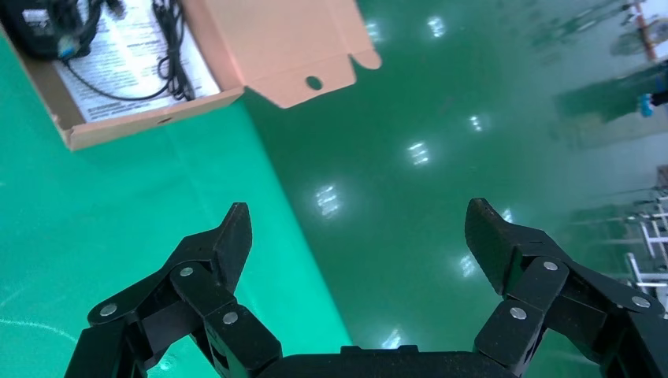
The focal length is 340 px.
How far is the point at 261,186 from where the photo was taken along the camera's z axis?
459 millimetres

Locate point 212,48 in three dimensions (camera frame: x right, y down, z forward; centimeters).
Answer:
(-15.1, -17.6, 41.5)

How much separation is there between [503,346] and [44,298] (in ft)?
1.247

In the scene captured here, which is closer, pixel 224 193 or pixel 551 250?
pixel 551 250

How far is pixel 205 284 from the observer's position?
0.094 metres

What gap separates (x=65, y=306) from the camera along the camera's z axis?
311 mm

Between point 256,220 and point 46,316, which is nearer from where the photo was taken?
point 46,316

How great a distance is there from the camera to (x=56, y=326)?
0.305 metres

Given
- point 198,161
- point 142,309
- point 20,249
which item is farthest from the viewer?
point 198,161

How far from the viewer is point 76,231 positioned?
0.326 m

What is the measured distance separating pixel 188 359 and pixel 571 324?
373 millimetres

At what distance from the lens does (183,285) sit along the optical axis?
0.309ft

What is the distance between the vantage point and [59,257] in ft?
1.032

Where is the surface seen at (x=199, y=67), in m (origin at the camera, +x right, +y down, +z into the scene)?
(-0.168, -0.155, 0.421)

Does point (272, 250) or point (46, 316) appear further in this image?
point (272, 250)

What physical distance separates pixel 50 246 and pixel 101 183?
7.2 centimetres

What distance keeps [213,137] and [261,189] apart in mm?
89

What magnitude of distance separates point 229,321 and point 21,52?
1.306 ft

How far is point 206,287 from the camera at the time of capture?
0.307ft

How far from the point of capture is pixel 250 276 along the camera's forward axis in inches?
16.71

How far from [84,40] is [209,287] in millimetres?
377

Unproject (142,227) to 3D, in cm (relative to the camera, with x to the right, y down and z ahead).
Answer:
(-20.5, 3.6, 36.1)

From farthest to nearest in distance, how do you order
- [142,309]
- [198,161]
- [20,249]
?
[198,161], [20,249], [142,309]
